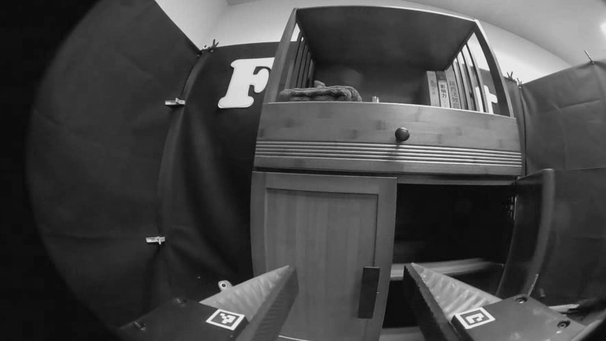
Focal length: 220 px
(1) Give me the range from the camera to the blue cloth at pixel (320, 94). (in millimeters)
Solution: 467 mm.
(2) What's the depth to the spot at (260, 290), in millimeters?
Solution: 111 mm.
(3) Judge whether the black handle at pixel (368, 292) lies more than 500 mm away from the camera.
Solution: No.
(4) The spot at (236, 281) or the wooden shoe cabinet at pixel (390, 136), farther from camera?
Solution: The spot at (236, 281).
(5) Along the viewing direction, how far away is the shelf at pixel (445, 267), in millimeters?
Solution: 346 mm.
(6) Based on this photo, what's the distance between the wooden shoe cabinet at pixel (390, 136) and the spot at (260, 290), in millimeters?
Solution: 354 mm.
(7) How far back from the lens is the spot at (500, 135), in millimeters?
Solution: 299 mm.
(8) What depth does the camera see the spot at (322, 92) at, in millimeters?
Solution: 463 mm.
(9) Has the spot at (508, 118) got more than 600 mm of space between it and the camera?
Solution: No.
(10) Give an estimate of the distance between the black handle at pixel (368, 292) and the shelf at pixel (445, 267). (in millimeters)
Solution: 183 mm.
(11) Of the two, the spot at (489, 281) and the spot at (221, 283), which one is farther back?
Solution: The spot at (221, 283).
